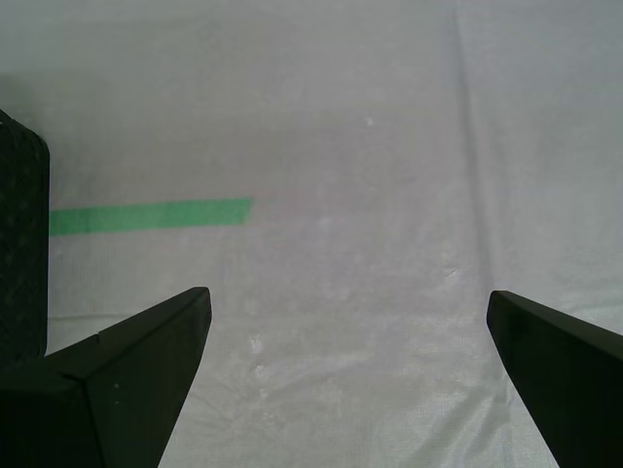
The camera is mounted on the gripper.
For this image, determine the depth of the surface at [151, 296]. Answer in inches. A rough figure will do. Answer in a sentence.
The surface at [151, 296] lies at roughly 10 in from the camera.

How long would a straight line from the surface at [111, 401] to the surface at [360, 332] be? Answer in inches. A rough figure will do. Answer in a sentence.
The surface at [360, 332] lies at a distance from the surface at [111, 401] of about 8 in.

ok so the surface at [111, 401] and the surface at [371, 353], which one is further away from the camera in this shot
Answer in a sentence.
Of the surface at [111, 401] and the surface at [371, 353], the more remote from the camera is the surface at [371, 353].

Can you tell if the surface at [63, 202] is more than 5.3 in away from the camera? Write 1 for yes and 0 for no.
1

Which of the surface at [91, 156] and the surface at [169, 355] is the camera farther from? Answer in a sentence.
In this photo, of the surface at [91, 156] and the surface at [169, 355], the more distant one is the surface at [91, 156].

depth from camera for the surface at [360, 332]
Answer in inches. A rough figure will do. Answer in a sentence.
Looking through the camera, the surface at [360, 332] is about 10 in away.

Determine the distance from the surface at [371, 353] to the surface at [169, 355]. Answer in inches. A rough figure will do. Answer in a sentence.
A straight line from the surface at [371, 353] to the surface at [169, 355] would be 8 in long.

